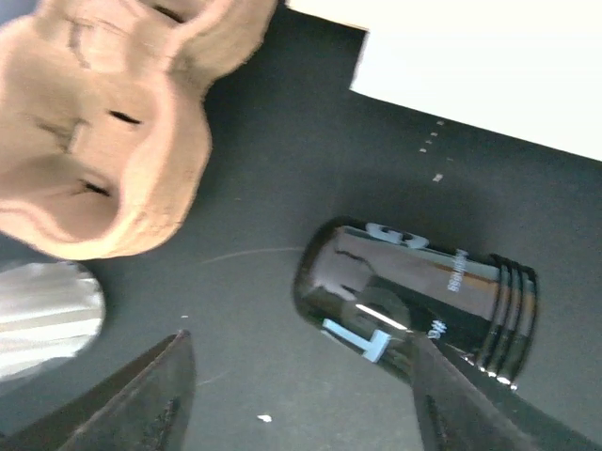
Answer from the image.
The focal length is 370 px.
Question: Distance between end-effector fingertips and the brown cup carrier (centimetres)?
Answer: approximately 18 cm

